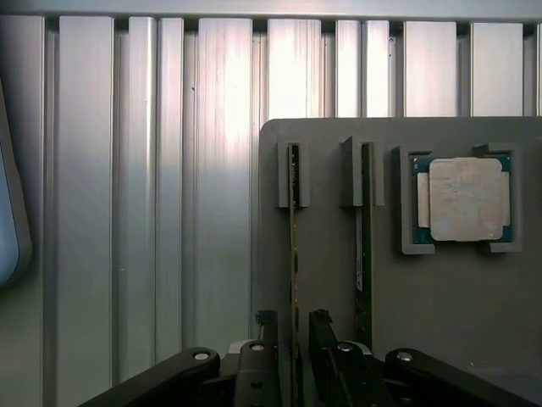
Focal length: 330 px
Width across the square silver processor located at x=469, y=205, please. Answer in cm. Approximately 4.1 cm
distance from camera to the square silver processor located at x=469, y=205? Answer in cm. Approximately 17.1 cm
